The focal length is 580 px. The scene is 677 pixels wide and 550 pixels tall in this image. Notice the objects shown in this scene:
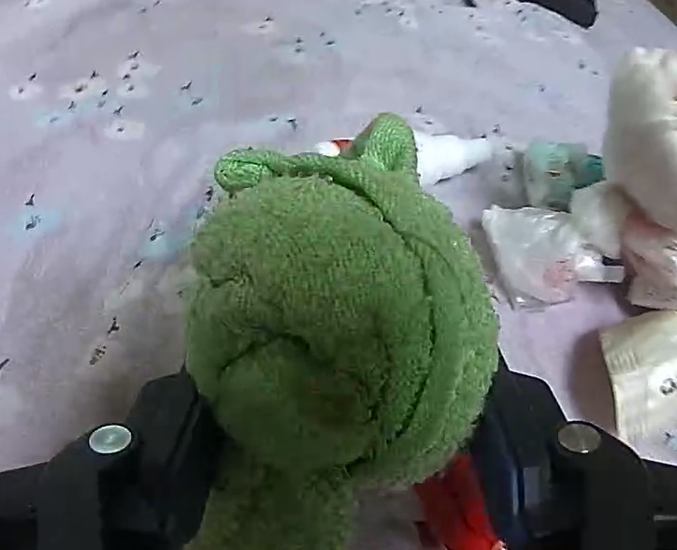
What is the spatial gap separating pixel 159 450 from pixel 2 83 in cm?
29.0

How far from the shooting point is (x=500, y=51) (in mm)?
412

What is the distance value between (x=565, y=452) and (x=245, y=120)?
257 mm

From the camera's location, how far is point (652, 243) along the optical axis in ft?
0.66

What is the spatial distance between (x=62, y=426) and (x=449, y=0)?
0.46 meters

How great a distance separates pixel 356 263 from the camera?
3.35 inches

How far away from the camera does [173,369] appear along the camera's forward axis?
0.20 m

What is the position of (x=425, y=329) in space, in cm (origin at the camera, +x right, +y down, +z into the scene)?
(1.3, 0.8, 8.6)

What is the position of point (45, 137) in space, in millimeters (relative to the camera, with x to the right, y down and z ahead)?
(-149, -65, 258)

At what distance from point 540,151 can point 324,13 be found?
0.21m

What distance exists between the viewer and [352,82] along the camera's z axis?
1.112 feet

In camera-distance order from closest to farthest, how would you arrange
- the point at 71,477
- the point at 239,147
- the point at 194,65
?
1. the point at 71,477
2. the point at 239,147
3. the point at 194,65

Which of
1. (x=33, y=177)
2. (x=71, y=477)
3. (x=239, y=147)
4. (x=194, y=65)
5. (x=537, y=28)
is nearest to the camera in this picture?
(x=71, y=477)

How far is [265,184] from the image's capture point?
9.7 centimetres

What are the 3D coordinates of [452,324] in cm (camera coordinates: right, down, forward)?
(1.7, 0.8, 8.7)

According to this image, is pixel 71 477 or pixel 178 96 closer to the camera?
pixel 71 477

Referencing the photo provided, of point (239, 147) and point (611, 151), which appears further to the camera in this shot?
point (239, 147)

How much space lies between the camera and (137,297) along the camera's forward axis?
0.692ft

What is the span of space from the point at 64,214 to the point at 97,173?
0.03 metres

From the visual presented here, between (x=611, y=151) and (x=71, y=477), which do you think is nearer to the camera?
(x=71, y=477)

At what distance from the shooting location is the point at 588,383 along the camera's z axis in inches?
8.73

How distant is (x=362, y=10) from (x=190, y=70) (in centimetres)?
16.7

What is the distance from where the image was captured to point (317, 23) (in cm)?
38.4
